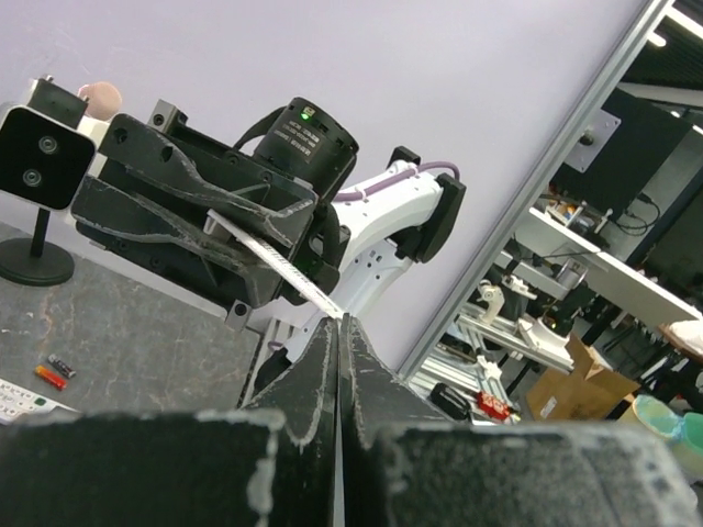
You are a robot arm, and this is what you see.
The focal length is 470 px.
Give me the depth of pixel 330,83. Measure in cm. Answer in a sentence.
The range from the camera to pixel 330,83 is 77 centimeters.
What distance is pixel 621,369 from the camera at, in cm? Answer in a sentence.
Pixel 621,369 is at a depth of 409 centimeters.
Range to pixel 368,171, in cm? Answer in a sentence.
In camera coordinates, pixel 368,171 has a depth of 83 centimeters.
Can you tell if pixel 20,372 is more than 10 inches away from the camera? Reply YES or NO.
YES.
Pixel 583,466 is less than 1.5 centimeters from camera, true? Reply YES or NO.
NO.
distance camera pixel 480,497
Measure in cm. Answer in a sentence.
The z-distance from the camera to pixel 480,497 is 3 centimeters.
